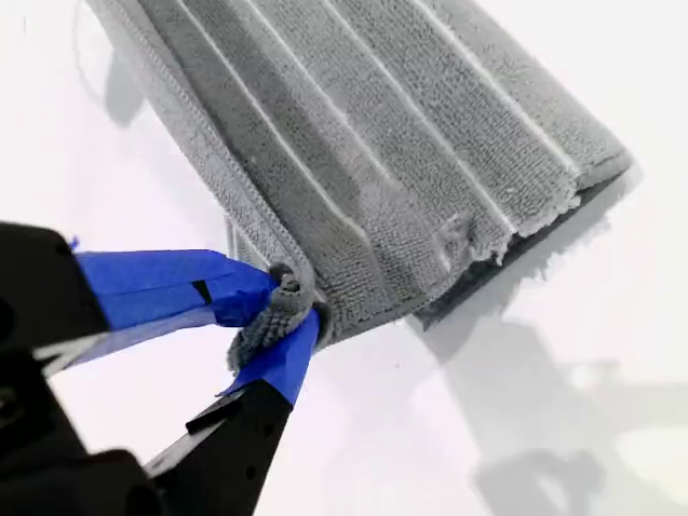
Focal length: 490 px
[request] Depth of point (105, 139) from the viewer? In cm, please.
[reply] About 33.9cm
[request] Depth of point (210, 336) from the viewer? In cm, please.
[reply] About 30.8cm
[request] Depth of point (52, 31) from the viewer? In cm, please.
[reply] About 35.8cm
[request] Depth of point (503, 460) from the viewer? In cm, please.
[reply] About 20.4cm
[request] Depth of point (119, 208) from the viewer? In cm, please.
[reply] About 34.3cm
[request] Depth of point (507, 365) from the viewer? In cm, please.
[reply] About 19.8cm
